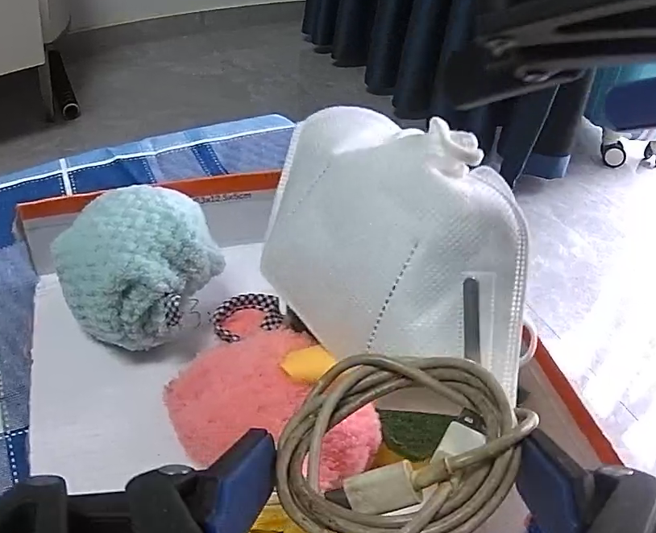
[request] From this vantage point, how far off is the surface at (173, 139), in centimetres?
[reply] It's roughly 44.5 centimetres from the lens.
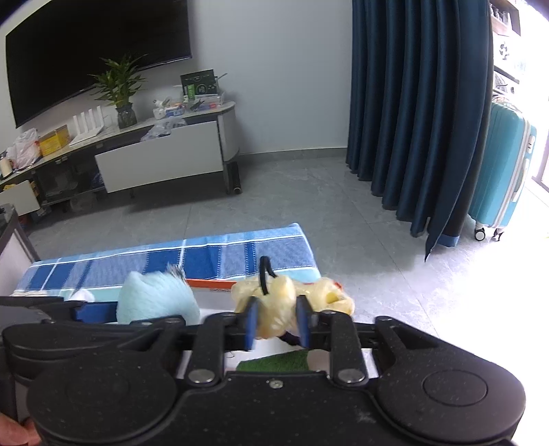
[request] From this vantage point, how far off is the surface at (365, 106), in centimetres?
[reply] It's roughly 113.7 centimetres from the lens.
